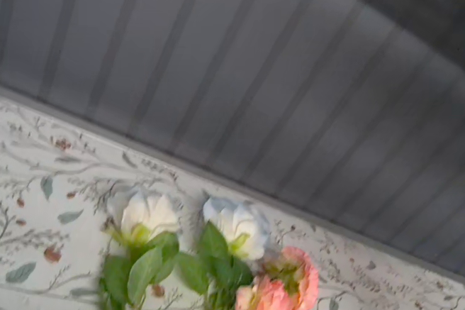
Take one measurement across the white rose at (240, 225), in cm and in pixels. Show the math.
True size ~ 8.0 cm
Opposite edges: (218, 198), (263, 254)
Size in the image = sqrt((263 - 218)**2 + (254 - 198)**2) = 72 px
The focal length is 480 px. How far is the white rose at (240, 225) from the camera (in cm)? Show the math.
Distance from the camera = focal length * true size / size in the image = 480 * 8.0 / 72 = 53.3 cm
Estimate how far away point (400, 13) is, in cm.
54.9
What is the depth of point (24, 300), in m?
0.411
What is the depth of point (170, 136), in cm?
64.7
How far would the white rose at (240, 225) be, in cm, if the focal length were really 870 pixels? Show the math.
Distance from the camera = focal length * true size / size in the image = 870 * 8.0 / 72 = 96.7 cm
